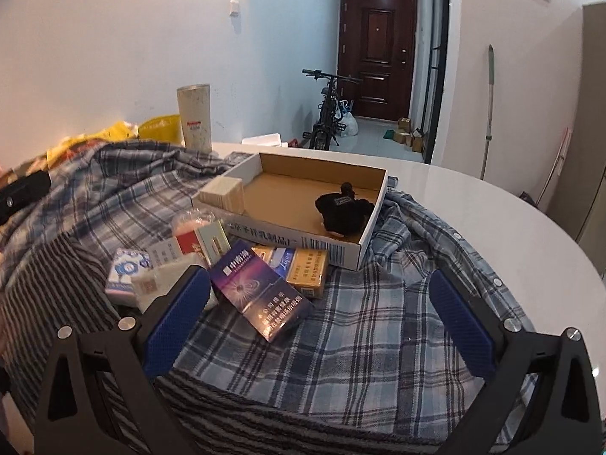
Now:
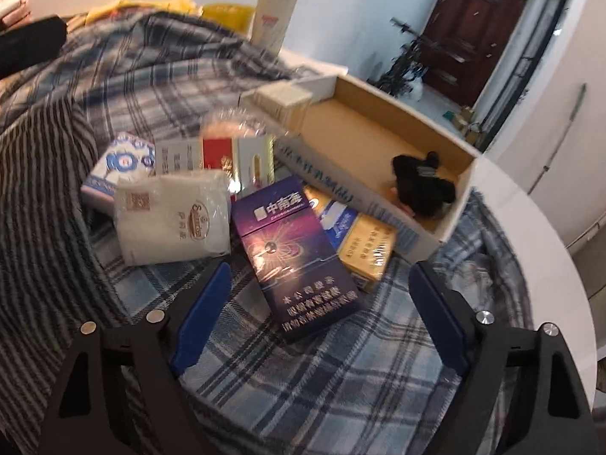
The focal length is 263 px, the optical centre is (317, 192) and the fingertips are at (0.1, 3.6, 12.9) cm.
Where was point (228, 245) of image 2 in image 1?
[215, 299]
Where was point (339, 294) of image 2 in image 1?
[290, 301]
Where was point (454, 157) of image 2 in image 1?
[368, 178]
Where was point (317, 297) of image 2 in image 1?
[277, 307]
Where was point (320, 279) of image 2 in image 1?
[275, 296]
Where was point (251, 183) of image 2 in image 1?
[217, 254]
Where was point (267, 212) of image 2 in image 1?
[231, 268]
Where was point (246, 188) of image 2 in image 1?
[214, 258]
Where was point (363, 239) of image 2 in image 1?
[303, 264]
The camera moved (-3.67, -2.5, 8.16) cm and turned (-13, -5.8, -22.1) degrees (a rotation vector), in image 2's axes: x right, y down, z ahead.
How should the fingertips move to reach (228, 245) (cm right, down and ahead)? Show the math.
Same point in image 1: (215, 299)
Lens distortion: too large to triangulate
Depth ≈ 15.9 cm
Right of the camera ≈ -5.7 cm
Down from the camera ≈ 3.4 cm
Offset = (right, down, depth) − fingertips = (-5.7, 3.4, 15.9) − (0.1, 3.6, 12.9) = (-5.8, -0.2, 3.0) cm
Would the fingertips close on that exact spot? no
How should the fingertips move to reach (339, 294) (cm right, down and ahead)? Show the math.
Same point in image 1: (290, 301)
Lens distortion: small
Corrected for the turn = (290, 301) rotated by (13, 5.8, 22.1) degrees = (292, 225)
Parallax in y = 225 − 294 = -69 px
Pixels from centre = 225 − 192 = 33 px
Depth = (focal length × move down − pixels from centre × move ahead) ÷ parallax = (263 × (-2.5) − 33 × 8.16) ÷ (-69) = (-657.5 − 269.28) ÷ (-69) = -926.78 ÷ (-69) = 13.4 cm
Right of the camera ≈ 1.2 cm
Down from the camera ≈ 5.5 cm
Offset = (right, down, depth) − fingertips = (1.2, 5.5, 13.4) − (0.1, 3.6, 12.9) = (1.1, 1.9, 0.5) cm
Would the fingertips close on that exact spot? no
